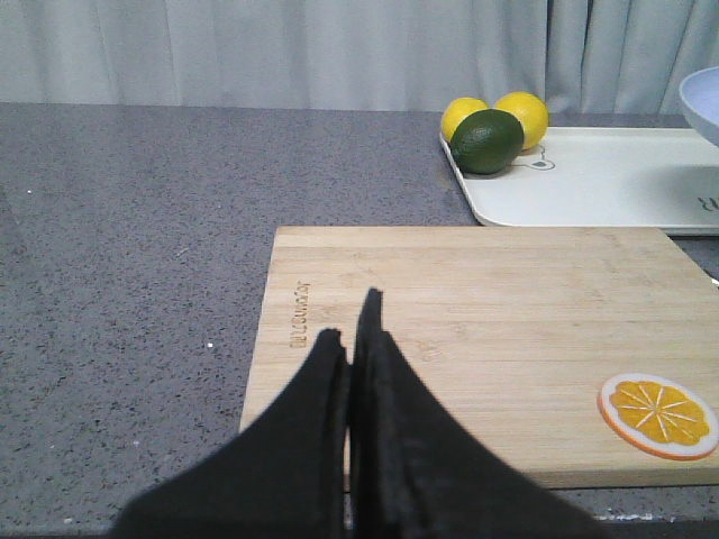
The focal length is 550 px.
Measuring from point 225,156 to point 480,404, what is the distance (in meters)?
0.45

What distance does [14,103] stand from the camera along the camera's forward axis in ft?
2.57

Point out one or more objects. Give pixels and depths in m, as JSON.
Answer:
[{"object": "wooden cutting board", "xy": [483, 337], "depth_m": 0.345}]

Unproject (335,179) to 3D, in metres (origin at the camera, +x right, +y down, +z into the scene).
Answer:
(-0.027, -0.070, 0.591)

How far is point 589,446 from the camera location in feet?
0.91

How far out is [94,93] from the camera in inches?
30.67

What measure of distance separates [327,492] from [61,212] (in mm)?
519

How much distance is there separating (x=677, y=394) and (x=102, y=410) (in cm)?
31.8

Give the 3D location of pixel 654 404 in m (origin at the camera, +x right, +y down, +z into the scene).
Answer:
(0.158, 0.086, 0.298)

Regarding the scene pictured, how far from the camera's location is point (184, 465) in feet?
0.91

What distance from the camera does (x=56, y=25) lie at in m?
0.73

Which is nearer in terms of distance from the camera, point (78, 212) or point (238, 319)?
point (238, 319)

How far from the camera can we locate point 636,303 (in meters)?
0.38

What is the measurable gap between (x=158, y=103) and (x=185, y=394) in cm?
58.2

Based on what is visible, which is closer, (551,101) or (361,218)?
(361,218)

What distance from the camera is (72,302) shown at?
39.2 centimetres

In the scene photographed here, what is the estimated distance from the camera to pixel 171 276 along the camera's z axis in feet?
1.39

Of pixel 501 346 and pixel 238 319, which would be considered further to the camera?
pixel 238 319
